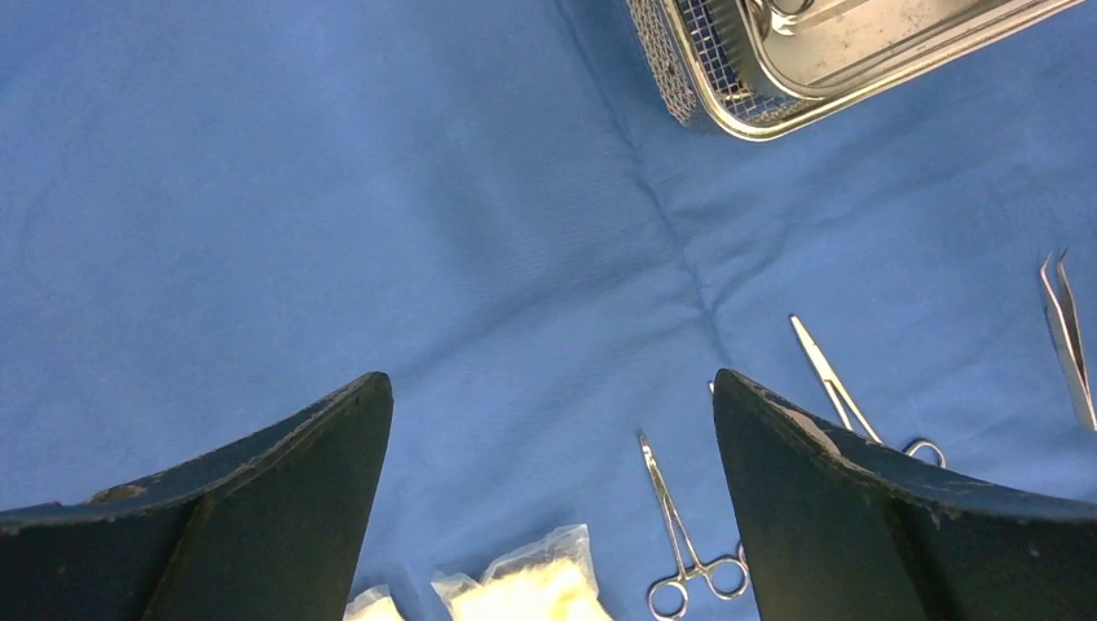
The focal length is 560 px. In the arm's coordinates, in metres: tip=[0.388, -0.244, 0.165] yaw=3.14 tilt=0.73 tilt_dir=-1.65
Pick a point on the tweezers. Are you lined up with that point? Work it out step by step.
Tweezers: pixel (1061, 309)
Spot straight below the gripper: (534, 304)
Offset right in the picture ≈ 0.302 m
Offset up in the picture ≈ -0.010 m
Picture right, in the arm's axes = (cos(yaw), sin(yaw)) = (cos(3.14), sin(3.14)) = (-1.000, 0.002)
Picture up, in the arm's axes = (-sin(yaw), cos(yaw)) = (-0.002, -1.000)
Move = offset right × picture right + offset up × picture up = 0.302 × (-1.000, 0.002) + (-0.010) × (-0.002, -1.000) = (-0.302, 0.011) m
Goal = tip + move = (0.388, -0.244) + (-0.302, 0.011) = (0.086, -0.233) m
Length of the move = √((-0.302)² + 0.011²) = 0.302 m
Lined up (within 0.02 m)? 0.302 ≥ 0.02, so no
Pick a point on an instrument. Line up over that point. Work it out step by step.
Instrument: pixel (703, 569)
Spot straight below the gripper: (534, 304)
Offset right in the picture ≈ 0.099 m
Offset up in the picture ≈ -0.165 m
Picture right, in the arm's axes = (cos(yaw), sin(yaw)) = (cos(3.14), sin(3.14)) = (-1.000, 0.002)
Picture up, in the arm's axes = (-sin(yaw), cos(yaw)) = (-0.002, -1.000)
Move = offset right × picture right + offset up × picture up = 0.099 × (-1.000, 0.002) + (-0.165) × (-0.002, -1.000) = (-0.099, 0.165) m
Goal = tip + move = (0.388, -0.244) + (-0.099, 0.165) = (0.289, -0.079) m
Length of the move = √((-0.099)² + 0.165²) = 0.192 m
Lined up already (within 0.02 m)? 0.192 ≥ 0.02, so no
